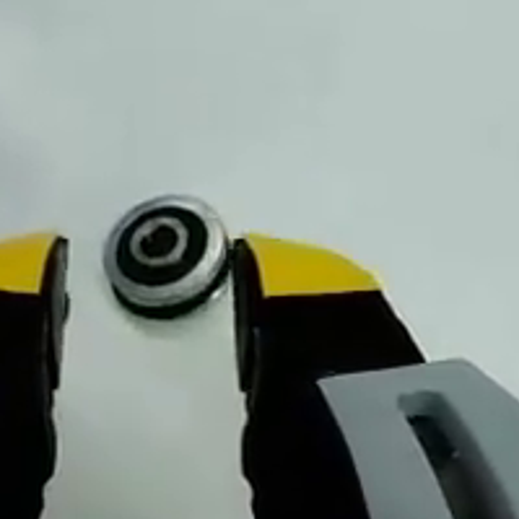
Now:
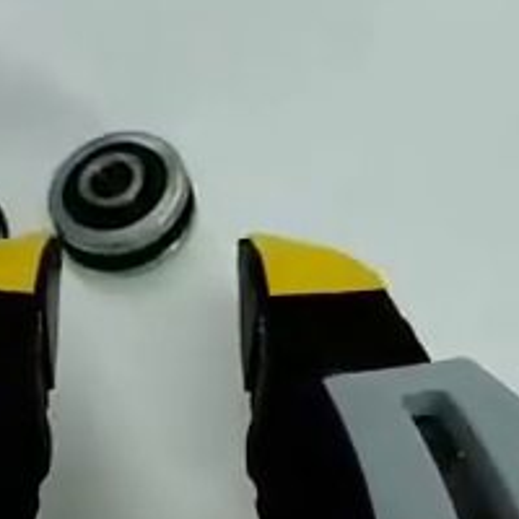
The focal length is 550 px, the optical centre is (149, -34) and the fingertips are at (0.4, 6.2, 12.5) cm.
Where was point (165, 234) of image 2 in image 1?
[208, 286]
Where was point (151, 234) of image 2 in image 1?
[196, 287]
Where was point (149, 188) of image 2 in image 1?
[192, 247]
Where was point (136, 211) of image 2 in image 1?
[181, 268]
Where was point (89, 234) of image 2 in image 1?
[141, 289]
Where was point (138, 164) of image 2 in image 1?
[182, 227]
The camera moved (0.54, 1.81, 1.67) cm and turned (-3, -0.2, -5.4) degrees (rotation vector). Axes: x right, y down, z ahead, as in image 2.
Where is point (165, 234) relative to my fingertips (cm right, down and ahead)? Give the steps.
Same point in image 1: (208, 286)
Lens distortion: too large to triangulate
Estimated depth ≈ 13.8 cm
Right of the camera ≈ 0.4 cm
Down from the camera ≈ 7.3 cm
Offset = (right, down, depth) - fingertips = (0.4, 7.3, 13.8) - (0.4, 6.2, 12.5) = (0.0, 1.1, 1.3) cm
If I closed now, would that point be between the fingertips? maybe
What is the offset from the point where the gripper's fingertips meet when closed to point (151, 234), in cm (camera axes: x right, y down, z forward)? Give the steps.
Same point in image 1: (196, 287)
Lens distortion: too large to triangulate
Estimated depth ≈ 13.4 cm
Right of the camera ≈ 0.1 cm
Down from the camera ≈ 7.1 cm
Offset = (right, down, depth) - fingertips = (0.1, 7.1, 13.4) - (0.4, 6.2, 12.5) = (-0.3, 0.9, 0.9) cm
If I closed now, would that point be between the fingertips? maybe
